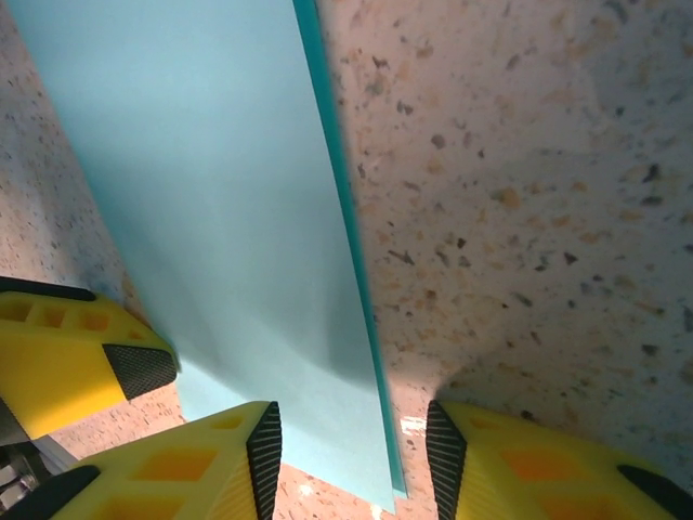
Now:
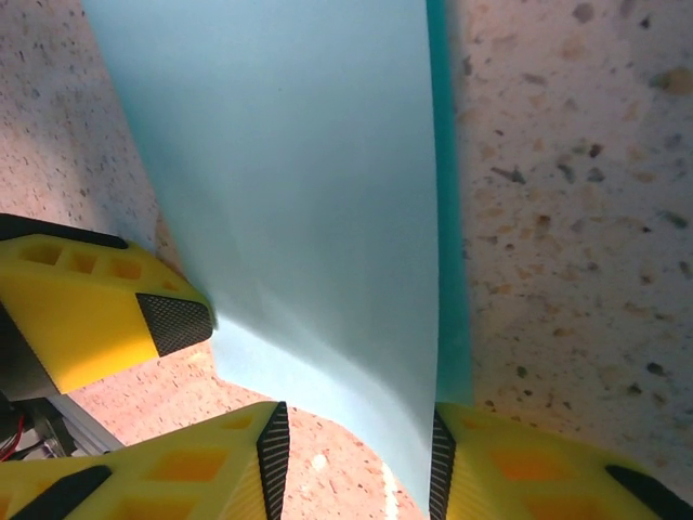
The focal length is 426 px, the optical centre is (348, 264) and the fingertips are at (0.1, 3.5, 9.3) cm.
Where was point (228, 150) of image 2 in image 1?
[180, 220]
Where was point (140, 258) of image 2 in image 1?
[107, 309]
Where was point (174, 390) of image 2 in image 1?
[146, 427]
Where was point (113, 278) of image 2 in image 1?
[80, 331]
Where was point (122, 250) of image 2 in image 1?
[90, 302]
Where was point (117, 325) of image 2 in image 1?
[85, 374]
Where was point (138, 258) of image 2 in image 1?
[105, 309]
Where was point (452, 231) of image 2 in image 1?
[366, 299]
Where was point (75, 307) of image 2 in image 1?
[43, 359]
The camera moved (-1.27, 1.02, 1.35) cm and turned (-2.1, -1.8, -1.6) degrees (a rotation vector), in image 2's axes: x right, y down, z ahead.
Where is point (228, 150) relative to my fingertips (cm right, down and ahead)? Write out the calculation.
Match in image 1: (180, 220)
Lens distortion: small
Corrected for the turn = (180, 220) rotated by (2.1, 1.8, 1.6) degrees = (196, 200)
Shift in y = 200 - 150 = 50 px
Pixels from centre = 200 - 264 = -64 px
Depth = (focal length × move down - pixels from centre × move ahead) / shift = (426 × 1.02 - (-64) × 1.35) / 50 = (434.52 - (-86.4)) / 50 = 520.92 / 50 = 10.4 cm
Right of the camera = (x - centre x) × depth / focal length = (228 - 348) × 10.4 / 426 = -2.9 cm
Down from the camera = (y - centre y) × depth / focal length = (150 - 264) × 10.4 / 426 = -2.8 cm
From the fingertips = (right, down, depth) - fingertips = (-2.9, -2.8, 10.4) - (0.1, 3.5, 9.3) = (-3.0, -6.3, 1.1) cm
Is that point where the fingertips would close? no
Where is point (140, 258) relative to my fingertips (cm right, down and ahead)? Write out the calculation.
Match in image 1: (107, 309)
Lens distortion: small
Corrected for the turn = (107, 309) rotated by (2.1, 1.8, 1.6) degrees = (124, 286)
Shift in y = 286 - 258 = 28 px
Pixels from centre = 286 - 264 = 22 px
Depth = (focal length × move down - pixels from centre × move ahead) / shift = (426 × 1.02 - 22 × 1.35) / 28 = (434.52 - 29.7) / 28 = 404.82 / 28 = 14.5 cm
Right of the camera = (x - centre x) × depth / focal length = (140 - 348) × 14.5 / 426 = -7.1 cm
Down from the camera = (y - centre y) × depth / focal length = (258 - 264) × 14.5 / 426 = -0.2 cm
From the fingertips = (right, down, depth) - fingertips = (-7.1, -0.2, 14.5) - (0.1, 3.5, 9.3) = (-7.2, -3.7, 5.2) cm
Is that point where the fingertips would close? no
